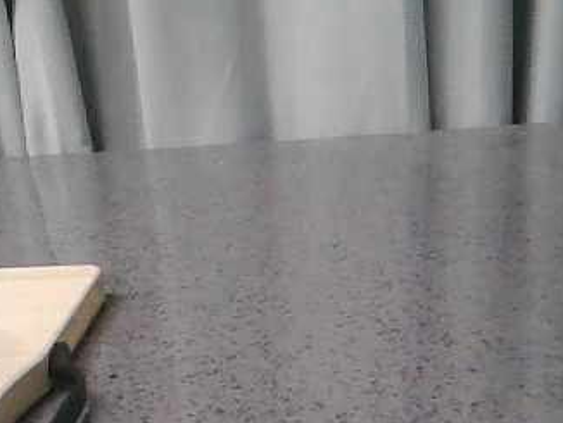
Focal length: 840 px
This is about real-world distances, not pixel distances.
From the point at (x=553, y=18) to the point at (x=31, y=277) it is 49 cm.
The vector from the point at (x=309, y=109) to the point at (x=213, y=78) has a length of 9 cm.
Comparing how far the point at (x=309, y=109) and the point at (x=175, y=385) are from the camera, the farther is the point at (x=309, y=109).
A straight line from the point at (x=107, y=411) to the point at (x=75, y=137) would be 47 cm long.
Between the point at (x=213, y=78) and the point at (x=31, y=277), the one more in the foreground is the point at (x=31, y=277).
